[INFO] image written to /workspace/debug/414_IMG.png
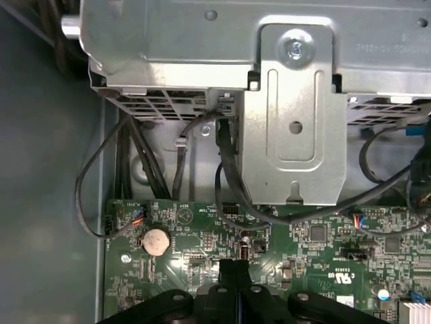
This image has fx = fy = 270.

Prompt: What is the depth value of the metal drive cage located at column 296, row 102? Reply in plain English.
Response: Looking through the camera, the metal drive cage located at column 296, row 102 is about 12.3 centimetres away.

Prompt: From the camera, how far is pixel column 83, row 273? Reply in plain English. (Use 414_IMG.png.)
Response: The estimated depth of pixel column 83, row 273 from the camera is 17.6 centimetres.

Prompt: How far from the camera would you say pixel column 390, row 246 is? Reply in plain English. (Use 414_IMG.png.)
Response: The camera sees pixel column 390, row 246 at a depth of 20.3 centimetres.

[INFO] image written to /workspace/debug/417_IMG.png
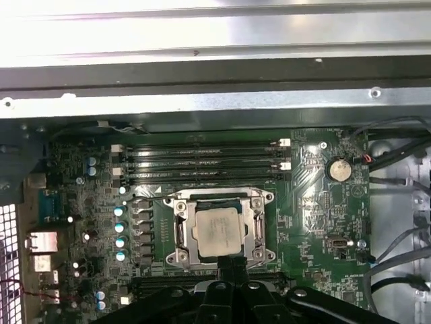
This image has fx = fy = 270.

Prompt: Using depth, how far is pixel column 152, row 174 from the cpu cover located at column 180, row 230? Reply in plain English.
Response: In the real scene, pixel column 152, row 174 and the cpu cover located at column 180, row 230 are separated by 5.7 centimetres, point to point.

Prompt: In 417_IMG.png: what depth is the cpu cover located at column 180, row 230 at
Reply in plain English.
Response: From the look of it, the cpu cover located at column 180, row 230 is 24.4 centimetres from the camera.

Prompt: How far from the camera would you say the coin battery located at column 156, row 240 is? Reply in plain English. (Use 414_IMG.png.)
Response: The distance from the camera to the coin battery located at column 156, row 240 is 19.7 centimetres.

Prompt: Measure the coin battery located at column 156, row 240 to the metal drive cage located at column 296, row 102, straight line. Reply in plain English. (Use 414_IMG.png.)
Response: Measured point to point, the coin battery located at column 156, row 240 and the metal drive cage located at column 296, row 102 are 13.8 centimetres apart.

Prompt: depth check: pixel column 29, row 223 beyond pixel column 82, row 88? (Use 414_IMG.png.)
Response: no

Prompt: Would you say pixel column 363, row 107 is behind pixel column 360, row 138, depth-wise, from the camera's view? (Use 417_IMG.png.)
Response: no

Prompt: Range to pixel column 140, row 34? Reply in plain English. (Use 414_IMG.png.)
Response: The distance from the camera to pixel column 140, row 34 comes out to 12.4 centimetres.

